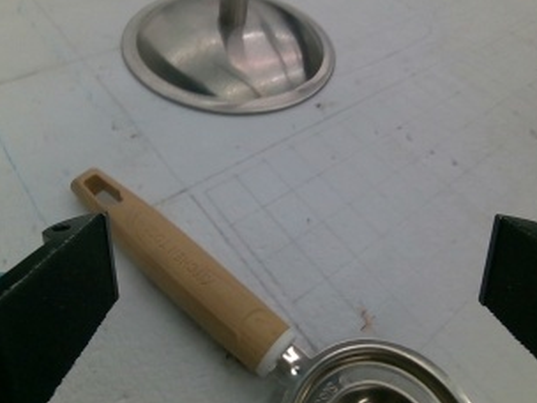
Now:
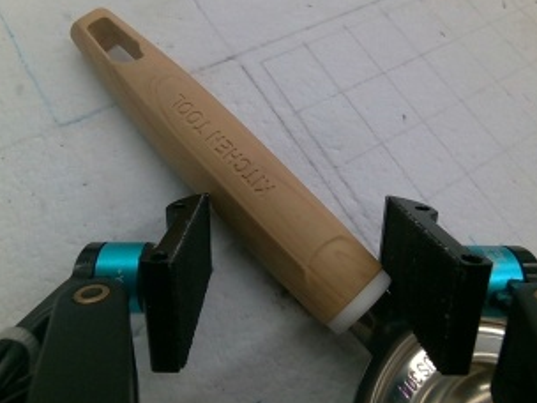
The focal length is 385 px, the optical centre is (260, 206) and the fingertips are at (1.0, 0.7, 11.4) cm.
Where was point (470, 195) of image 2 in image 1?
[358, 271]
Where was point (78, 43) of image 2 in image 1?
[76, 192]
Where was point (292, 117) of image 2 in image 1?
[228, 229]
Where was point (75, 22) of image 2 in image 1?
[74, 179]
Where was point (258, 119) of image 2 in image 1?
[204, 232]
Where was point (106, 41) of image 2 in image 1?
[95, 188]
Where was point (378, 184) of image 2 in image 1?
[292, 270]
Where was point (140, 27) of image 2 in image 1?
[119, 176]
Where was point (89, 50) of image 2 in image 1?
[85, 197]
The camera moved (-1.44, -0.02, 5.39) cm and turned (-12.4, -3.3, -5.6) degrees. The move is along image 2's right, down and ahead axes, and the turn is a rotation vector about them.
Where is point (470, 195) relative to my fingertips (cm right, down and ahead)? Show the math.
Match in image 1: (358, 271)
Lens distortion: small
Corrected for the turn = (358, 271) rotated by (12.4, 3.3, 5.6) degrees = (378, 198)
Shift in x = 378 − 470 = -92 px
Pixels from centre = 378 − 260 = 118 px
Depth = (focal length × move right − pixels from centre × move ahead) / shift = (385 × (-1.44) − 118 × 5.39) / (-92) = (-554.4 − 636.02) / (-92) = -1190.42 / (-92) = 12.9 cm
Right of the camera = (x − centre x) × depth / focal length = (470 − 260) × 12.9 / 385 = 7.0 cm
Down from the camera = (y − centre y) × depth / focal length = (195 − 206) × 12.9 / 385 = -0.4 cm
Offset = (right, down, depth) − fingertips = (7.0, -0.4, 12.9) − (1.0, 0.7, 11.4) = (6.0, -1.1, 1.5) cm
Between the fingers? no
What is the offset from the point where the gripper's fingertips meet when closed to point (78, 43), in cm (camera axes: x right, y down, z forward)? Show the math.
Match in image 1: (76, 192)
Lens distortion: small
Corrected for the turn = (76, 192) rotated by (12.4, 3.3, 5.6) degrees = (103, 91)
Shift in y = 91 − 43 = 48 px
Pixels from centre = 91 − 206 = -115 px
Depth = (focal length × move down − pixels from centre × move ahead) / shift = (385 × (-0.02) − (-115) × 5.39) / 48 = (-7.7 − (-619.85)) / 48 = 612.15 / 48 = 12.8 cm
Right of the camera = (x − centre x) × depth / focal length = (78 − 260) × 12.8 / 385 = -6.1 cm
Down from the camera = (y − centre y) × depth / focal length = (43 − 206) × 12.8 / 385 = -5.4 cm
Offset = (right, down, depth) − fingertips = (-6.1, -5.4, 12.8) − (1.0, 0.7, 11.4) = (-7.1, -6.1, 1.4) cm
Between the fingers? no
